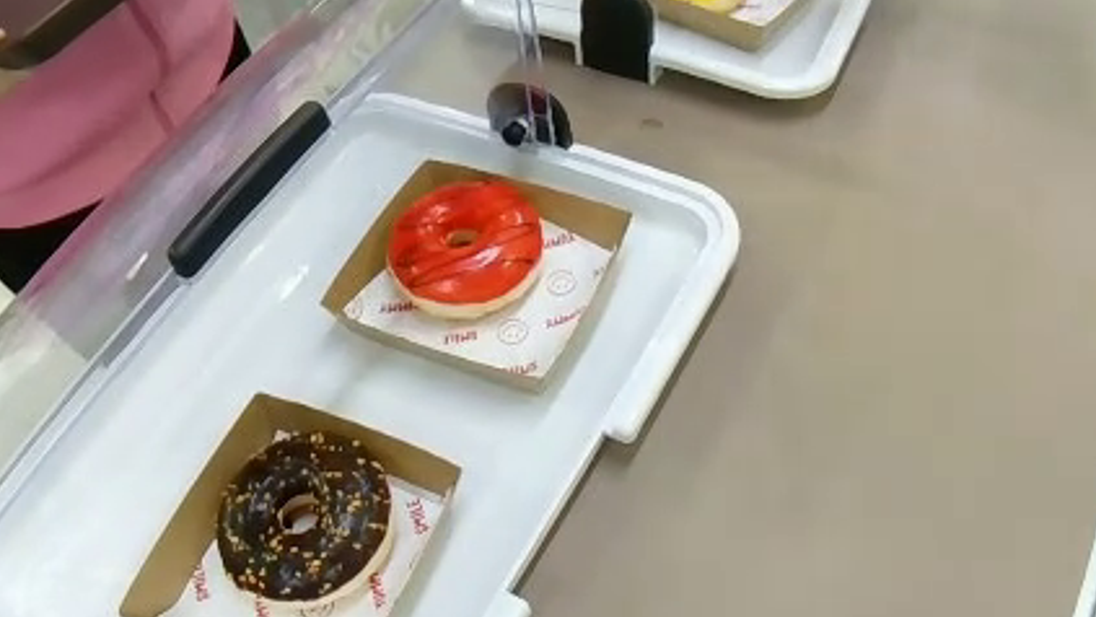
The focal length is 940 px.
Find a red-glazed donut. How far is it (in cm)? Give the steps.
Pixel: (467, 244)
Edges: (389, 248), (542, 248)
Size in pixels = 542 - 389 = 153 px
Actual size ≈ 8.9 cm
Depth = focal length × actual size / size in pixels = 940 × 8.9 / 153 = 54.7 cm
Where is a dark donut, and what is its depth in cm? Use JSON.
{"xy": [312, 473], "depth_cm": 47.1}
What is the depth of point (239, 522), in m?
0.460
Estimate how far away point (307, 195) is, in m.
0.615
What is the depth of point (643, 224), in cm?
55.7
